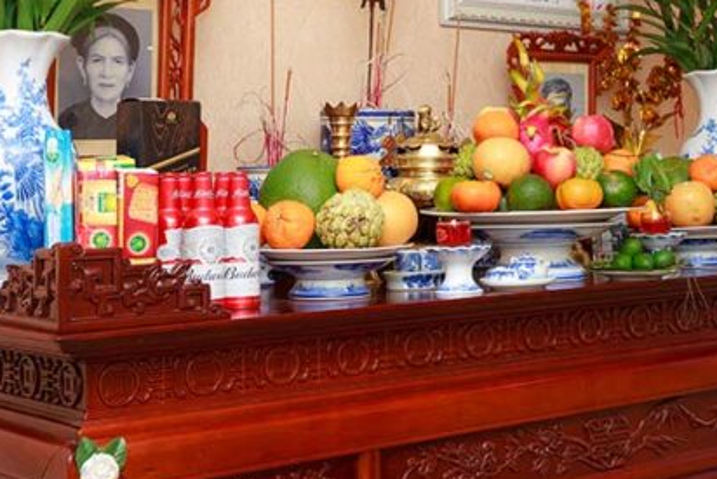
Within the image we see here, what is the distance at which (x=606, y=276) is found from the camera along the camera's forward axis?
7.38 ft

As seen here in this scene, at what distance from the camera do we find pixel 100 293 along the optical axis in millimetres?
1633

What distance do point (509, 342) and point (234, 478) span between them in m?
0.50

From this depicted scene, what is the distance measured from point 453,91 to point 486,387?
1.05 meters

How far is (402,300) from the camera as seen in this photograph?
192 cm

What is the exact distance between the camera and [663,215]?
238 cm

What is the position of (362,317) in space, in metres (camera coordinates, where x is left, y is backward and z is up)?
(-0.01, -1.84, -0.11)

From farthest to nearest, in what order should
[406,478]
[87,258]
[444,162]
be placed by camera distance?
[444,162], [406,478], [87,258]

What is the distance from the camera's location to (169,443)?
170cm

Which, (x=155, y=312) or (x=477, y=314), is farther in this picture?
(x=477, y=314)

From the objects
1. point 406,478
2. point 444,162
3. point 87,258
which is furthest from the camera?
point 444,162

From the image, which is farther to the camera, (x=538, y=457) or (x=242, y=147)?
(x=242, y=147)

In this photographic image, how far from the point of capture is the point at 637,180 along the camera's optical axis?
7.91ft

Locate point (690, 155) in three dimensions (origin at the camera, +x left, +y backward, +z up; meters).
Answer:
(-0.74, -2.87, 0.18)

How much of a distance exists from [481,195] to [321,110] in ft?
2.10

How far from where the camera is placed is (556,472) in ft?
6.79

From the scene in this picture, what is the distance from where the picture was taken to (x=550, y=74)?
2.98m

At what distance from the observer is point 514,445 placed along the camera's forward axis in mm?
2024

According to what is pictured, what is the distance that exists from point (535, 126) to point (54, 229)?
88 cm

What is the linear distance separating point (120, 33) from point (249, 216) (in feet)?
2.07

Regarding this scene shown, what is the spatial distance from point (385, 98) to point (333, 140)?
34 cm

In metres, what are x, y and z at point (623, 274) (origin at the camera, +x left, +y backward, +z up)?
(-0.46, -2.25, -0.06)
